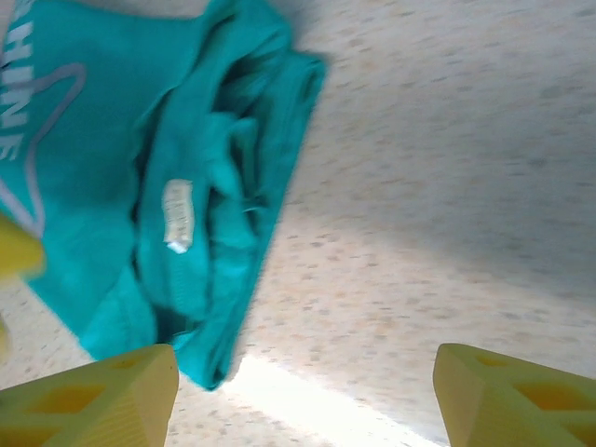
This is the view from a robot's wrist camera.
<question>What move, in mm along the camera axes (x right, y down, z forward), would bring the gripper's fingertips exactly to the small pale label?</question>
<answer>(-69, -42, 113)</answer>
